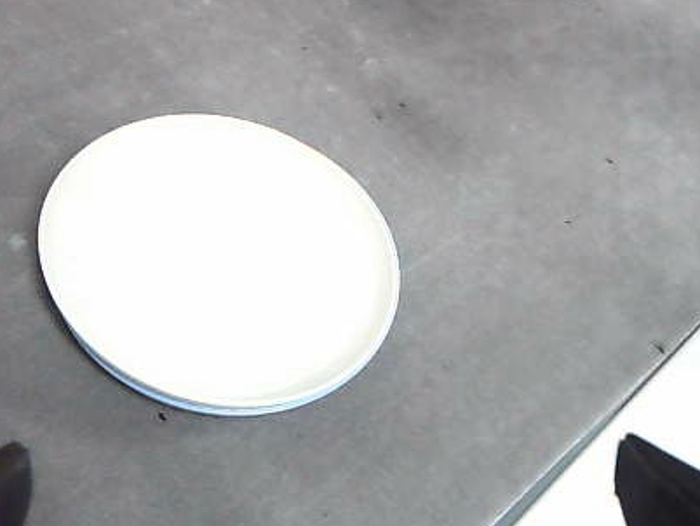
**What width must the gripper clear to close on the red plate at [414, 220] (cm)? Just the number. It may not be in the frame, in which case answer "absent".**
absent

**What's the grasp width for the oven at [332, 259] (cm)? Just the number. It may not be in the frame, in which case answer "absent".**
absent

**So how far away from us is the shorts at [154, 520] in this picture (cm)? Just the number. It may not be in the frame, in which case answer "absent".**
absent

